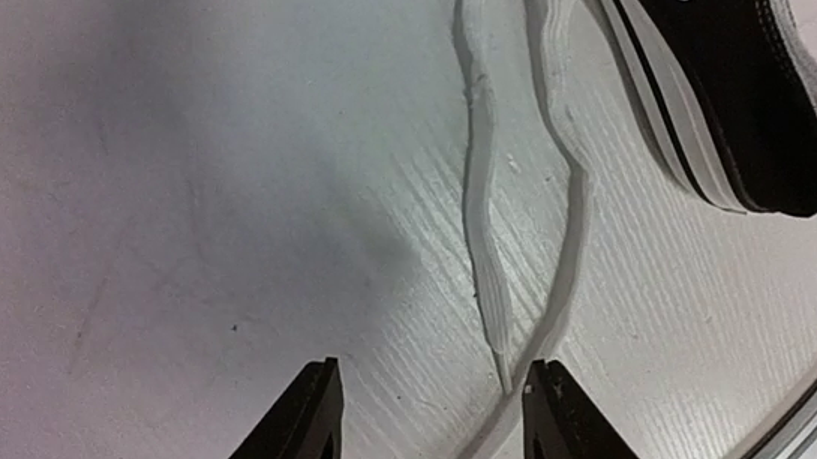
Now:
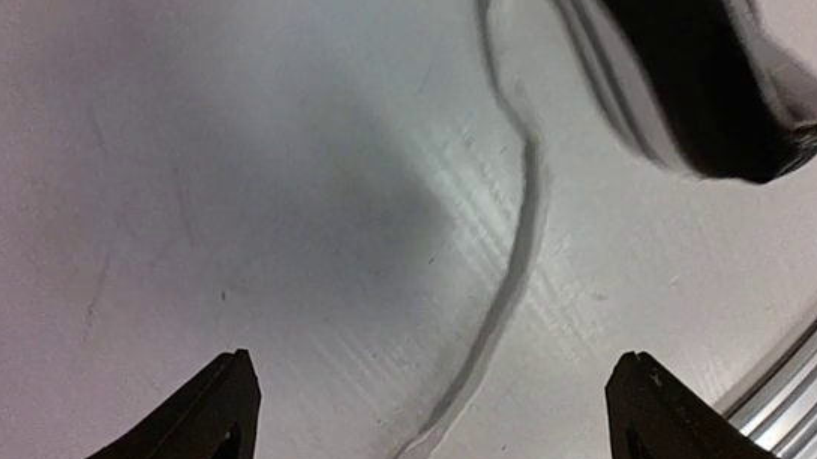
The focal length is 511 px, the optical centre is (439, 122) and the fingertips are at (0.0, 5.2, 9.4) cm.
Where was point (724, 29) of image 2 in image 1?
[775, 59]
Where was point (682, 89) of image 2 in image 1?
[733, 119]
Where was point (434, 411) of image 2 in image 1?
[459, 457]
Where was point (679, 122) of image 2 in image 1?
[729, 153]
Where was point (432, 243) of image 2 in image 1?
[470, 277]
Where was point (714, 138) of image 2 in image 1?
[762, 171]
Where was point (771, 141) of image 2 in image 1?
out of view
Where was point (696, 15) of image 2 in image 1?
[749, 45]
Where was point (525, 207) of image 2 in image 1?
[568, 241]
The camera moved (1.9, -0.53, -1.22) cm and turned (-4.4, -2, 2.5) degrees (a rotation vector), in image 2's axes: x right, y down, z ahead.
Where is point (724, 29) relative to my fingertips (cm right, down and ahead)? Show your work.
Same point in image 1: (775, 59)
Lens distortion: too large to triangulate
Estimated depth ≈ 14.0 cm
Right of the camera ≈ 8.8 cm
Down from the camera ≈ -2.9 cm
From the fingertips = (right, down, depth) - fingertips = (8.8, -2.9, 14.0) - (0.0, 5.2, 9.4) = (8.8, -8.1, 4.6) cm
Between the fingers? no
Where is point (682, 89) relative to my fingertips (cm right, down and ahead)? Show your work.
Same point in image 1: (733, 119)
Lens distortion: too large to triangulate
Estimated depth ≈ 14.5 cm
Right of the camera ≈ 7.5 cm
Down from the camera ≈ -1.0 cm
From the fingertips = (right, down, depth) - fingertips = (7.5, -1.0, 14.5) - (0.0, 5.2, 9.4) = (7.5, -6.2, 5.1) cm
Between the fingers? no
